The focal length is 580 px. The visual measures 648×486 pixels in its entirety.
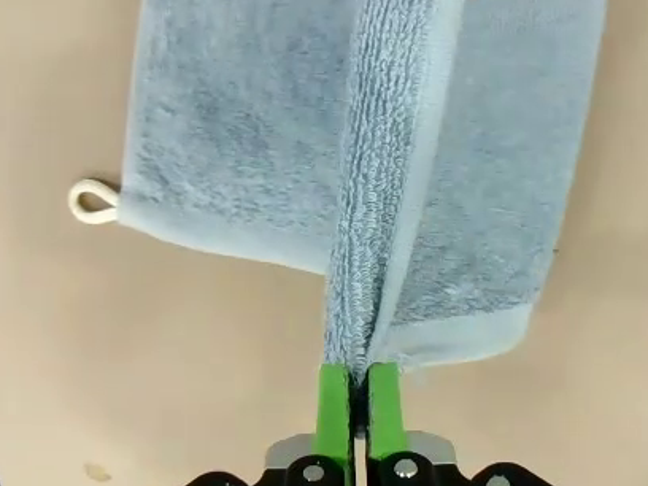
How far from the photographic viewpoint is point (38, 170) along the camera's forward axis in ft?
0.875

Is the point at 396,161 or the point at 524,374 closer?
the point at 396,161

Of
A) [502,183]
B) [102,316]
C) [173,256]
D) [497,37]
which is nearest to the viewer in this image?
[497,37]

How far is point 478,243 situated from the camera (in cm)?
23.2

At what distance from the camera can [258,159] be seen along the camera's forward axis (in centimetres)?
24.3

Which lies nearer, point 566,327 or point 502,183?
point 502,183

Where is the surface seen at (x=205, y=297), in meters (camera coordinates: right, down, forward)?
(-0.057, 0.026, 0.273)

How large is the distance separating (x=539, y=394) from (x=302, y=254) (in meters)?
0.132

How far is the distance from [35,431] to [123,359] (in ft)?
0.361

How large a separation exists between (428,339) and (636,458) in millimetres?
144

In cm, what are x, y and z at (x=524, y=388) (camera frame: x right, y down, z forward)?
(9.6, 7.0, 26.0)

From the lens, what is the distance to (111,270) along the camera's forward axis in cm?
27.8

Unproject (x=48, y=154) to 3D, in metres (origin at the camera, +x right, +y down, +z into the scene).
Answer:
(-0.137, -0.044, 0.263)

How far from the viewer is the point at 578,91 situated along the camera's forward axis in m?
0.207

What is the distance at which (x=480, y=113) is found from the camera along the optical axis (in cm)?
21.0

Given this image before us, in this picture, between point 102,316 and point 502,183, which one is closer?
point 502,183

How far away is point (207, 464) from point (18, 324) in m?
0.138

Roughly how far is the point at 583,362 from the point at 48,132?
28.1 centimetres

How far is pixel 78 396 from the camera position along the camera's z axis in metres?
0.315

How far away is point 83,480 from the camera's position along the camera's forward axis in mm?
345

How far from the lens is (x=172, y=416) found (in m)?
0.306

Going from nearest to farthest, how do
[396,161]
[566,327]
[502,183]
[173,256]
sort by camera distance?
[396,161], [502,183], [566,327], [173,256]

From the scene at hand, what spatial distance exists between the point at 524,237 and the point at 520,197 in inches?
0.70
